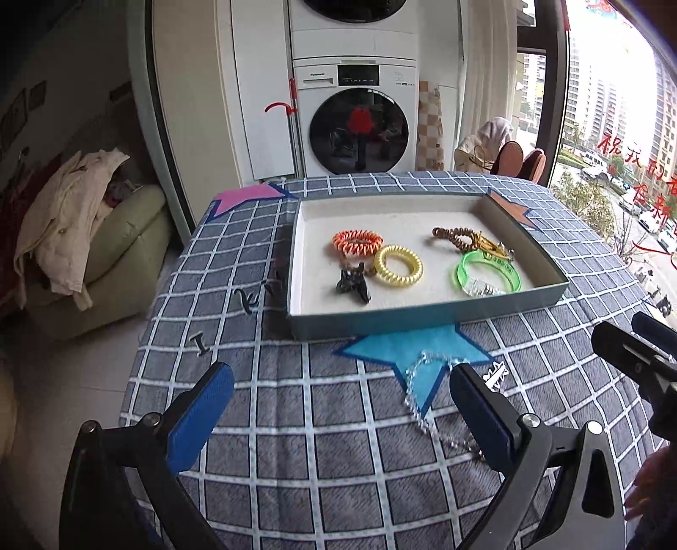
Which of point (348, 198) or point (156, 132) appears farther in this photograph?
point (156, 132)

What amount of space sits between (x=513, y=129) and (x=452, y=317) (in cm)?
109.3

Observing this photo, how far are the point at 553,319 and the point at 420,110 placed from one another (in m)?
1.33

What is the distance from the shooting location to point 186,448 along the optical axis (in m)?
0.06

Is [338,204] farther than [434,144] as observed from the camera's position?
No

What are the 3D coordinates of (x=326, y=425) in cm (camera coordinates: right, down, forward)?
(-1.1, 9.6, 16.6)

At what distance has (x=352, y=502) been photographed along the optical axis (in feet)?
0.41

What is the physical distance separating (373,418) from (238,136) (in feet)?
3.74

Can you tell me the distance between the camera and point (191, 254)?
325mm

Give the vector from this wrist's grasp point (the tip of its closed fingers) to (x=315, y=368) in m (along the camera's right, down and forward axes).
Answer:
(-0.021, 0.028, 0.069)

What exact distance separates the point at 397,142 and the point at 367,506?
1395mm

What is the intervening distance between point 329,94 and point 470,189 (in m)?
0.92

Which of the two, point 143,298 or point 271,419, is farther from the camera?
point 143,298

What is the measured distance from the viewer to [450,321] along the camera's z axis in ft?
0.71

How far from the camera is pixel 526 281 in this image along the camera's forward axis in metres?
0.26

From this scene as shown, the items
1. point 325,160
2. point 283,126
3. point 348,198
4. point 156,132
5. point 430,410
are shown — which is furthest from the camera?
point 325,160

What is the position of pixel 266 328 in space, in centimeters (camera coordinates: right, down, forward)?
(-6.8, 3.6, 22.9)

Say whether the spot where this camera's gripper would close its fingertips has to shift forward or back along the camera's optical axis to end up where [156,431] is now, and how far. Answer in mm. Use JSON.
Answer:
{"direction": "back", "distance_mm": 75}

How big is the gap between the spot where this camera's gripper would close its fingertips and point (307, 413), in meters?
0.07

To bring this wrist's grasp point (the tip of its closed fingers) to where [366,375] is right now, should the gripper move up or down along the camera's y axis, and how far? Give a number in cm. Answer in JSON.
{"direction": "down", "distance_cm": 3.2}

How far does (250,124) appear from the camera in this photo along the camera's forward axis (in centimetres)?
102.1

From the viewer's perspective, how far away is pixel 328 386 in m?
0.19

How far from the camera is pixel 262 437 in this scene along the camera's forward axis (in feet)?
0.52

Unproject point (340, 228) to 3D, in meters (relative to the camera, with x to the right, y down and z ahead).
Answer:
(-0.001, -0.080, 0.337)

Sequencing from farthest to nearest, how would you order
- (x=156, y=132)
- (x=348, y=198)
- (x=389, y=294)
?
1. (x=156, y=132)
2. (x=348, y=198)
3. (x=389, y=294)

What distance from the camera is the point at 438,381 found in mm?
185

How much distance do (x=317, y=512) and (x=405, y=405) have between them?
99 mm
